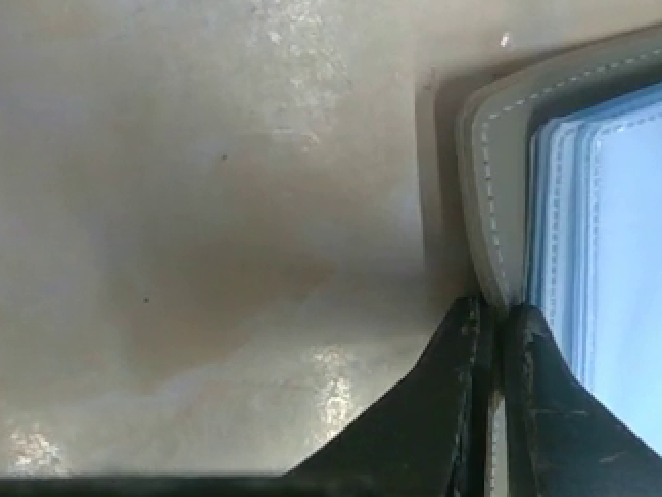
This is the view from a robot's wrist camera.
The distance between the lens and the spot at pixel (370, 9) is twelve centimetres.
The spot at pixel (256, 228) lies at a distance from the spot at pixel (438, 373) of about three centimetres.
The distance from the spot at pixel (466, 279) to the spot at pixel (123, 469) is six centimetres.
